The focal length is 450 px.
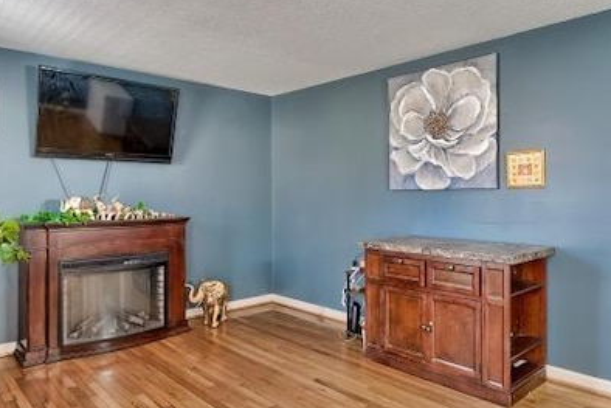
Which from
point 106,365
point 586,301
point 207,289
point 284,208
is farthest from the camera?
point 284,208

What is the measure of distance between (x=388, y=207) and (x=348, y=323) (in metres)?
1.11

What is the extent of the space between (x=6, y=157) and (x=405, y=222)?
3340 mm

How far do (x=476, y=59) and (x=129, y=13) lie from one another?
250 centimetres

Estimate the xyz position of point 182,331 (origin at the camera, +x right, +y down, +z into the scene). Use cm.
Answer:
(-112, 116, 414)

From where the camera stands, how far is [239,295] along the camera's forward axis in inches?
199

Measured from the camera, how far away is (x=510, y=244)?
3.20 m

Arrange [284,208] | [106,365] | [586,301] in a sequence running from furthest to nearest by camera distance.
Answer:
[284,208]
[106,365]
[586,301]

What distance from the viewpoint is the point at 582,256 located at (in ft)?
9.52

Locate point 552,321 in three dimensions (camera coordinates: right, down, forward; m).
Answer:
(1.69, 0.80, 3.03)

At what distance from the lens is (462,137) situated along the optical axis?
11.4ft

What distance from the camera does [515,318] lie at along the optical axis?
310 centimetres

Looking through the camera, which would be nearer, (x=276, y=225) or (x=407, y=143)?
(x=407, y=143)

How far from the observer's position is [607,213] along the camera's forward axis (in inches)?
110

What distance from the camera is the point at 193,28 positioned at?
316 cm

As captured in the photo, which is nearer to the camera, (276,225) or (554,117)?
(554,117)

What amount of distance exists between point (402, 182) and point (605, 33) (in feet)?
5.89

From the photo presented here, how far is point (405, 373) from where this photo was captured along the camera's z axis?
317cm

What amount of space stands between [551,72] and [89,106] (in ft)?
12.0

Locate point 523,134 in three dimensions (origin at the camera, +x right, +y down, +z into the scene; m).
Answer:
(1.57, -0.50, 3.17)

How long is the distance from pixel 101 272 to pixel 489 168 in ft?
10.5

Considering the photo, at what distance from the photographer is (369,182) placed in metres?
4.28

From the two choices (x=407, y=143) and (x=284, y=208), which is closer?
(x=407, y=143)
